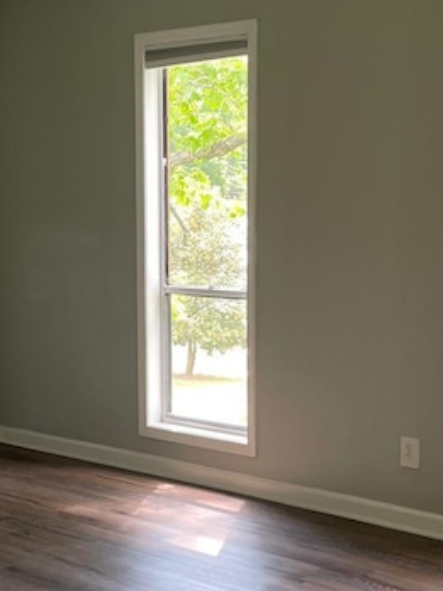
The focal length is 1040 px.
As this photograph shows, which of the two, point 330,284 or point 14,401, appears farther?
point 14,401

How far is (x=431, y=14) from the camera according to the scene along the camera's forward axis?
13.8ft

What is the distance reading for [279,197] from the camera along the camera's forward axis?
15.3ft

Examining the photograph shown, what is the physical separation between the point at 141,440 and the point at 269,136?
5.51 feet

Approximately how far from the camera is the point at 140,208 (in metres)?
5.18

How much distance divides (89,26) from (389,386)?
239 cm

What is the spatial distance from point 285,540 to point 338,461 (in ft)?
1.68

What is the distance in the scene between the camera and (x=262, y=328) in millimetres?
4774

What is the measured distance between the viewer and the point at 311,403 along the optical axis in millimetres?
4652

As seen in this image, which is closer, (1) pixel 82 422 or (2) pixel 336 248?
(2) pixel 336 248

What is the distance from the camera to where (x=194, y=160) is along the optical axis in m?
5.07

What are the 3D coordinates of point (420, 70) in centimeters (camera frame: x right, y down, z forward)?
(78, -89, 425)

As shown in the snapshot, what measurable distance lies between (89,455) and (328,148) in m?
2.13

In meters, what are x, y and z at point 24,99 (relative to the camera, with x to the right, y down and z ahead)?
(-1.07, -1.06, 5.63)

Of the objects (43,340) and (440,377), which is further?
(43,340)

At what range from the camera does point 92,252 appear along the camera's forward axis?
5.42 metres

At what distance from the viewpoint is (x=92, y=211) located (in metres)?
5.40

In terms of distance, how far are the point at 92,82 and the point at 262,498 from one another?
2246 millimetres

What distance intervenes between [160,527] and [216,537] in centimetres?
27

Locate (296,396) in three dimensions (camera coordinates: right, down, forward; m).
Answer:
(0.33, 0.45, 4.70)

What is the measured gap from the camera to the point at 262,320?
188 inches
